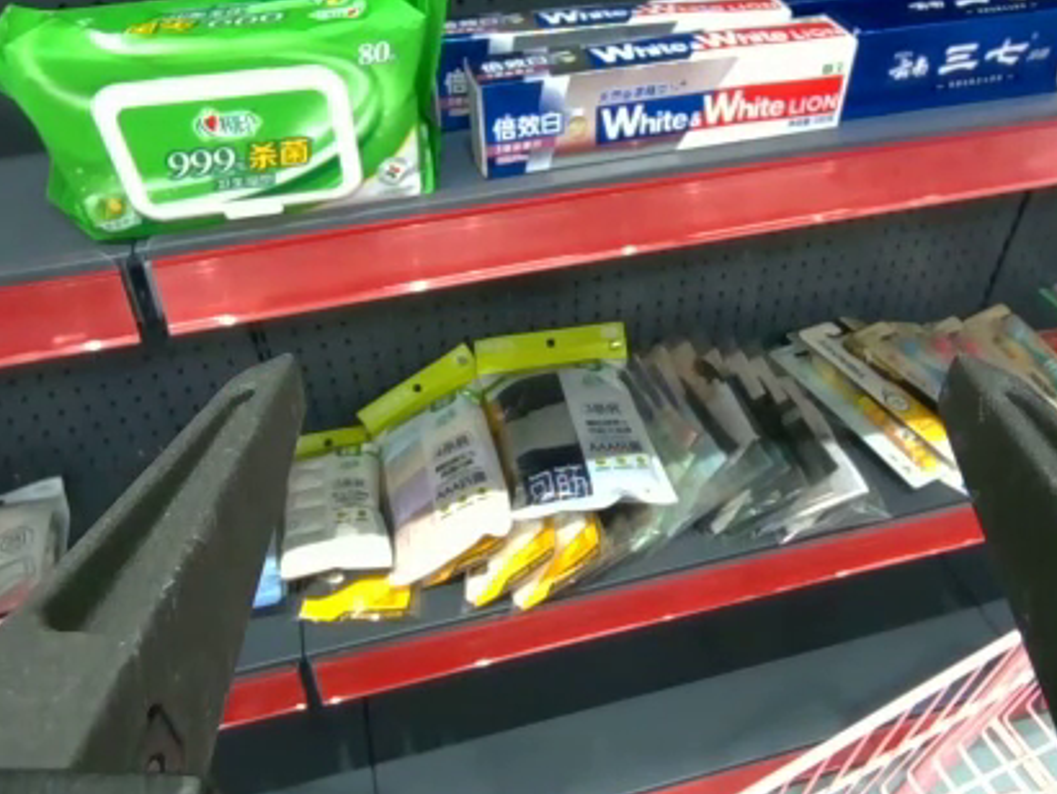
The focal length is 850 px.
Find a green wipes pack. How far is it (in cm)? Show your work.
Location: (207, 94)
Opposite edges: (35, 126), (433, 87)
Apparent size = sqrt((433 - 35)^2 + (126 - 87)^2) = 400 px
Physical size: about 18.5 cm
Depth = focal length * physical size / apparent size = 850 * 18.5 / 400 = 39.3 cm
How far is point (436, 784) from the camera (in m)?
1.002
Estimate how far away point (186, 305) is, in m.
0.447
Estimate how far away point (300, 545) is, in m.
0.751
